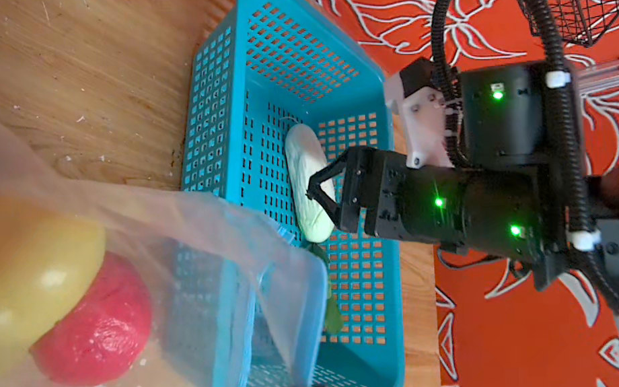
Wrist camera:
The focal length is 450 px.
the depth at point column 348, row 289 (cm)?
53.3 centimetres.
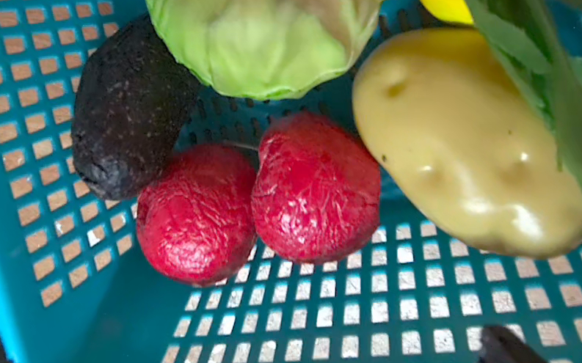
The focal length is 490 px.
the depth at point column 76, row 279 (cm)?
21.6 centimetres.
